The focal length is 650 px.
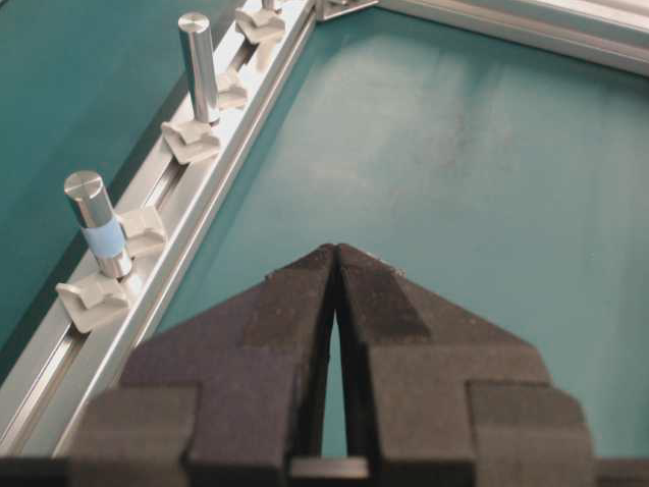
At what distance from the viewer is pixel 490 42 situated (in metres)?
0.369

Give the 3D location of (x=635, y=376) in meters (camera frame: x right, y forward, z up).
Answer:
(0.127, 0.265, -0.054)

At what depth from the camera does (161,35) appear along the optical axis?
360 mm

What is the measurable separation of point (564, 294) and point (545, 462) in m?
0.233

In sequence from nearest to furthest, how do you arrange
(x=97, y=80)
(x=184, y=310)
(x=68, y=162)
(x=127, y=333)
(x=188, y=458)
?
(x=188, y=458) → (x=127, y=333) → (x=184, y=310) → (x=68, y=162) → (x=97, y=80)

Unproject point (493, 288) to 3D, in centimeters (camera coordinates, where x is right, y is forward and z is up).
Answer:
(7.4, 28.3, -2.0)

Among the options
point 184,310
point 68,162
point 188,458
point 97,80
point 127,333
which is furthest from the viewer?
point 97,80

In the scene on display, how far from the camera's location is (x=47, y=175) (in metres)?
0.304

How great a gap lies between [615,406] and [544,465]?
0.219 metres

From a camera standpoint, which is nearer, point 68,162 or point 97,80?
point 68,162

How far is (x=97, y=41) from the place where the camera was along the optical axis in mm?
355

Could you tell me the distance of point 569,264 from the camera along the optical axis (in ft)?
0.959

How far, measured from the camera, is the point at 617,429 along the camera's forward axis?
0.830 ft

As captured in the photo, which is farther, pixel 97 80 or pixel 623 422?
pixel 97 80

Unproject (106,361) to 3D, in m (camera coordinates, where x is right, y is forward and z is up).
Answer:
(-0.077, 0.228, -0.042)

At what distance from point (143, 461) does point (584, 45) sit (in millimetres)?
357

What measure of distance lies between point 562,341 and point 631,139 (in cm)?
12.8

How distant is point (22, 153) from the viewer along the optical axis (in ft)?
1.019

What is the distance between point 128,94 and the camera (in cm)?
33.5

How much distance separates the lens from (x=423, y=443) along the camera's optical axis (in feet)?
0.220

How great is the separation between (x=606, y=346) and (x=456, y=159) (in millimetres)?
111

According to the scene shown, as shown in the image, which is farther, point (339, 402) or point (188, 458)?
point (339, 402)

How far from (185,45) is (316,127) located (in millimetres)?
92
